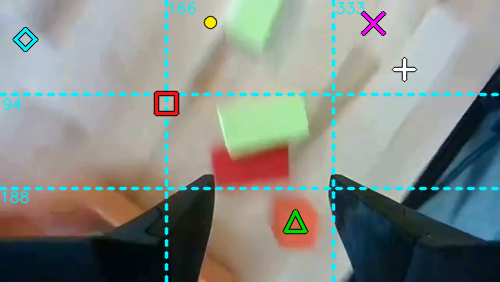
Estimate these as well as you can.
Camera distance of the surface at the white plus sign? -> It's about 0.220 metres away.
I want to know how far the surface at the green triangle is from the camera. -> 0.199 metres, roughly.
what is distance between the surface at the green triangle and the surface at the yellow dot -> Straight line: 0.164 metres.
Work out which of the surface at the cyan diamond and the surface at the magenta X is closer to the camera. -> Looks like the surface at the cyan diamond.
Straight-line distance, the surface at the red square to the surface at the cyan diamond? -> 0.096 metres or so.
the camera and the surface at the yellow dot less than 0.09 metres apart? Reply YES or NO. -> NO
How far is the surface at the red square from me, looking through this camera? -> 0.190 metres, roughly.
